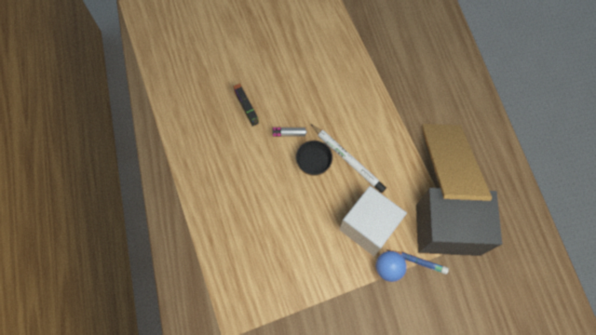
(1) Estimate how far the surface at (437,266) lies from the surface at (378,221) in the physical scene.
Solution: 11.1 centimetres
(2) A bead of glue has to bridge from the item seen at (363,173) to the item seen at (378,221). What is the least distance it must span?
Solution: 2.0 centimetres
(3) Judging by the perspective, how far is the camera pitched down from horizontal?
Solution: 69°
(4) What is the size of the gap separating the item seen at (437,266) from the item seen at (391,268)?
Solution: 0.5 centimetres
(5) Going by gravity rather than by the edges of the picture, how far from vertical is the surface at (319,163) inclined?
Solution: 90°
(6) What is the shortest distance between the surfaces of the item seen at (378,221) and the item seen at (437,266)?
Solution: 0.8 centimetres
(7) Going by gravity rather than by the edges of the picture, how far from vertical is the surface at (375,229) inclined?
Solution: 90°
